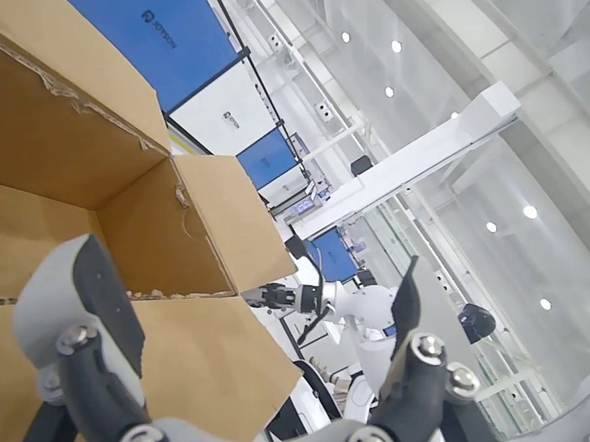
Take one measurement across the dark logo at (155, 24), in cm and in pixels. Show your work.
Real size ≈ 34.3 cm
Endpoints: (143, 12), (176, 45)
Size in pixels = √((176 - 143)² + (45 - 12)²) = 47 px
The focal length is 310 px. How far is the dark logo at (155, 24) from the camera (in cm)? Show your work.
Depth = focal length × real size / size in pixels = 310 × 34.3 / 47 = 226.2 cm
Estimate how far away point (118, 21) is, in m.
2.195
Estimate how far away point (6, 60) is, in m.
0.244
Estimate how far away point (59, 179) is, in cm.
39.0
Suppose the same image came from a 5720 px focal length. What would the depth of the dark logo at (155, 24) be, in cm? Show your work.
Depth = focal length × real size / size in pixels = 5720 × 34.3 / 47 = 4174.4 cm
